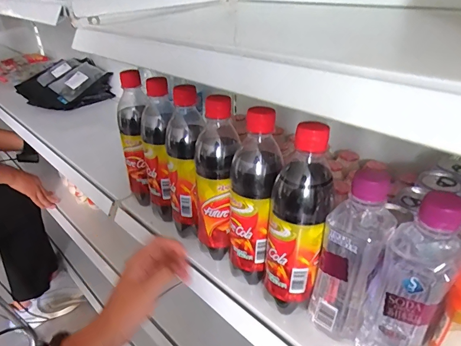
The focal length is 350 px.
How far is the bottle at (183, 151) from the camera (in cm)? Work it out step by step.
Edges: (193, 85), (180, 235)
Actual size ≈ 21.8 cm
Apparent size = sqrt((193 - 180)^2 + (235 - 85)^2) = 151 px
Depth = focal length * actual size / apparent size = 350 * 21.8 / 151 = 50.5 cm
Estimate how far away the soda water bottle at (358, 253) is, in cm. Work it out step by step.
Edges: (383, 170), (321, 330)
Actual size ≈ 17.4 cm
Apparent size = sqrt((383 - 321)^2 + (330 - 170)^2) = 172 px
Depth = focal length * actual size / apparent size = 350 * 17.4 / 172 = 35.4 cm
